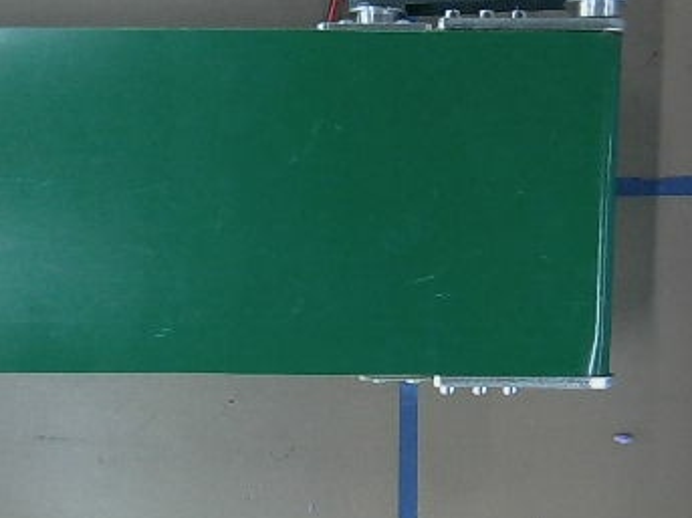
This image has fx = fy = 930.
What's the z-distance of the surface at (495, 418) from the camera? Roughly is fine. Tell me briefly. 48 centimeters or so.
What's the z-distance of the surface at (376, 267) from the camera? Roughly is fine. Tell me briefly. 41 centimeters or so.
What's the z-distance of the surface at (580, 41) from the camera? Roughly is fine. Tell me briefly. 40 centimeters or so.
